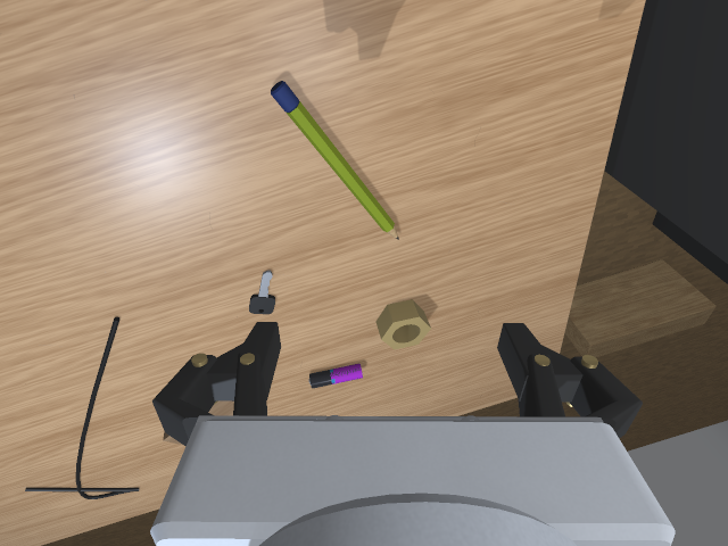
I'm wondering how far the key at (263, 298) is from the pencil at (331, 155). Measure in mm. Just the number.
126
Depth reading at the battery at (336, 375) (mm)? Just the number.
374
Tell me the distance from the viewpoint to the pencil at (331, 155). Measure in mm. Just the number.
225
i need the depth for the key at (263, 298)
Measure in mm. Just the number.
297
